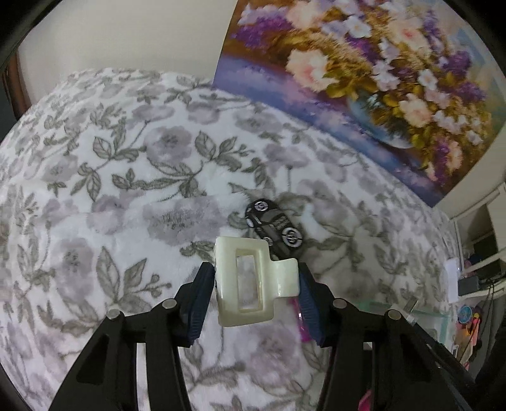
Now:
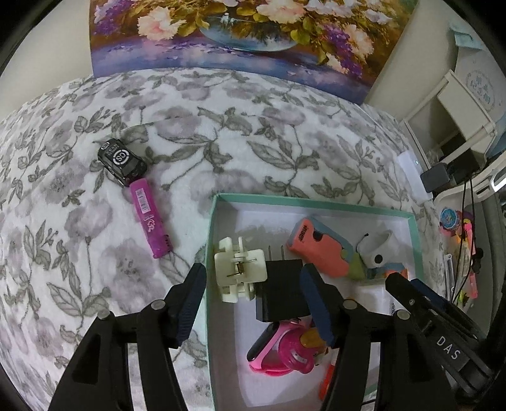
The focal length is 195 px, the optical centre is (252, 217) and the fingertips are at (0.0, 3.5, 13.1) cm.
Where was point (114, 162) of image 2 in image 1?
[283, 240]
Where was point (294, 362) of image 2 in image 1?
out of view
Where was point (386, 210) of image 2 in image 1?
[431, 310]
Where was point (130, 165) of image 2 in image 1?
[300, 250]
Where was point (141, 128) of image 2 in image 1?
[299, 201]
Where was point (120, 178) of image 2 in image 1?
[280, 255]
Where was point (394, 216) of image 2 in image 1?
[434, 317]
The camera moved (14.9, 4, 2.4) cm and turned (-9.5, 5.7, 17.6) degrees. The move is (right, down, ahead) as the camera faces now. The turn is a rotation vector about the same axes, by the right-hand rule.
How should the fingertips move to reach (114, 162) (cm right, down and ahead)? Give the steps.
Same point in image 1: (283, 240)
Lens distortion: too large to triangulate
Depth by eye ≈ 15.1 cm
Right of the camera ≈ -13.7 cm
Down from the camera ≈ -5.4 cm
Offset = (right, down, depth) − fingertips = (-13.7, -5.4, 15.1) − (0.0, 3.5, 13.1) = (-13.7, -8.9, 2.0) cm
Is that point where the fingertips would close? no
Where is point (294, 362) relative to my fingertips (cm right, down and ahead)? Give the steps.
Same point in image 1: out of view, so can't triangulate
Depth by eye ≈ 11.4 cm
Right of the camera ≈ 3.2 cm
Down from the camera ≈ 11.0 cm
Offset = (right, down, depth) − fingertips = (3.2, 11.0, 11.4) − (0.0, 3.5, 13.1) = (3.2, 7.5, -1.7) cm
Is that point where the fingertips would close? no
